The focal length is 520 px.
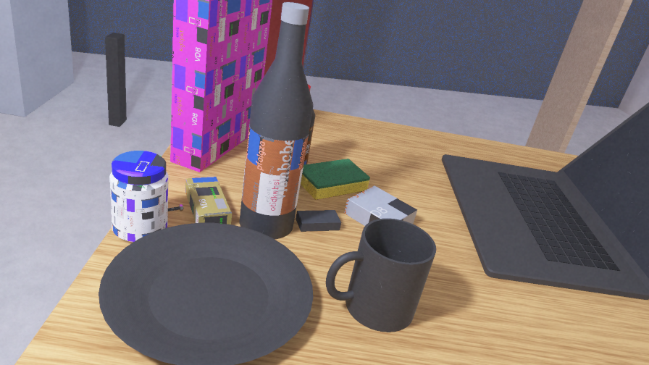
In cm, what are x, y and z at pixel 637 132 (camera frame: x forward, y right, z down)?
(92.7, 55.7, -8.8)

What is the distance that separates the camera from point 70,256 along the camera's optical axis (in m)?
1.74

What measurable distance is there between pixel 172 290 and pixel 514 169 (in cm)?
69.7

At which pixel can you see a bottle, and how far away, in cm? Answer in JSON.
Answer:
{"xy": [278, 133], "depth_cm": 62.5}

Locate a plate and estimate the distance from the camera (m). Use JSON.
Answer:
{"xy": [206, 295], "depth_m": 0.590}

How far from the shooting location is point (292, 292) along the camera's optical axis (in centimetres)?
60.4

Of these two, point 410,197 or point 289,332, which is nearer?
point 289,332

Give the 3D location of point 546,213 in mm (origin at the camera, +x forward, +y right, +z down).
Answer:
(872, 371, 52)

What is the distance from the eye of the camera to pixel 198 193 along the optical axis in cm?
73.1

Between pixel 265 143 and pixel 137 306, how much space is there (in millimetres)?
234

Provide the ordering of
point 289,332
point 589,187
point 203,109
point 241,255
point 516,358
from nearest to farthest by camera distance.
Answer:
point 289,332 → point 516,358 → point 241,255 → point 203,109 → point 589,187

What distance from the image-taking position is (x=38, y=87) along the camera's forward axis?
257.8cm

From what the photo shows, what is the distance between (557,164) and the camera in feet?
3.58

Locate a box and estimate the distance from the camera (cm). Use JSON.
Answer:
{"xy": [378, 207], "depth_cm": 77.1}

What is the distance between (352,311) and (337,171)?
296mm

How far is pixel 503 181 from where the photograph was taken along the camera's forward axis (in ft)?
3.12

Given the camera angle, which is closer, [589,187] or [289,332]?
[289,332]

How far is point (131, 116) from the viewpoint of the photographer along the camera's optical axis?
2.70 m

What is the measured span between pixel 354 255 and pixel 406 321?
107 millimetres

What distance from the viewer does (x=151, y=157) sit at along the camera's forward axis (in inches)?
25.24

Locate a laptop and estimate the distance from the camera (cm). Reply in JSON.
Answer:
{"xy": [564, 215], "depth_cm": 87.6}
